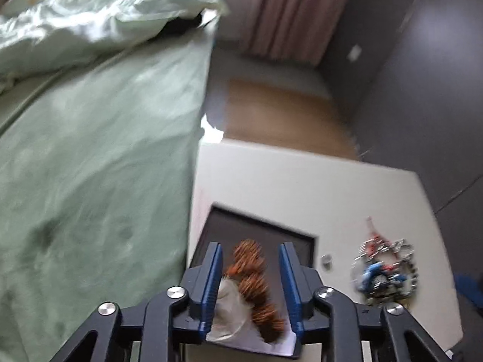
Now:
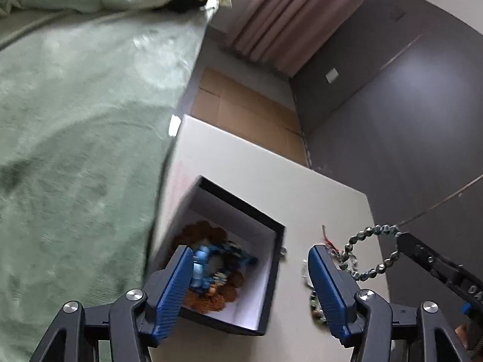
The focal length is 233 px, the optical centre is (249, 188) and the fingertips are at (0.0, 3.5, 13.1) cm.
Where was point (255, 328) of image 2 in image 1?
[291, 353]
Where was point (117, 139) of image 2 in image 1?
[136, 180]
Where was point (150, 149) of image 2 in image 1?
[171, 182]
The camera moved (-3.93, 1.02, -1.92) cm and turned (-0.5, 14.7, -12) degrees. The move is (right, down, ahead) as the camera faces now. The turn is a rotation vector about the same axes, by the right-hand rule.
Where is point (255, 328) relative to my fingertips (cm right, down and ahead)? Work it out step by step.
Match in image 1: (291, 353)
Lens distortion: significant, but it mostly cancels in the depth
With the camera's turn undone = (291, 353) rotated by (0.5, -14.7, 12) degrees = (196, 350)
Shift in x = 196 − 255 = -59 px
Pixels from centre = 196 − 249 = -53 px
Depth = (focal length × move right − pixels from centre × move ahead) / shift = (233 × (-3.93) − (-53) × (-1.92)) / (-59) = (-915.69 − 101.76) / (-59) = -1017.45 / (-59) = 17.2 cm
Right of the camera ≈ 0.6 cm
Down from the camera ≈ 11.8 cm
Offset = (right, down, depth) − fingertips = (0.6, 11.8, 17.2) − (0.0, 3.5, 13.1) = (0.6, 8.3, 4.1) cm
Between the fingers? no
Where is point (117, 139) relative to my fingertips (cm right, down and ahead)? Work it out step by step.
Match in image 1: (136, 180)
Lens distortion: too large to triangulate
Estimated depth ≈ 23.3 cm
Right of the camera ≈ -15.1 cm
Down from the camera ≈ -5.7 cm
Offset = (right, down, depth) − fingertips = (-15.1, -5.7, 23.3) − (0.0, 3.5, 13.1) = (-15.1, -9.2, 10.2) cm
Between the fingers? no
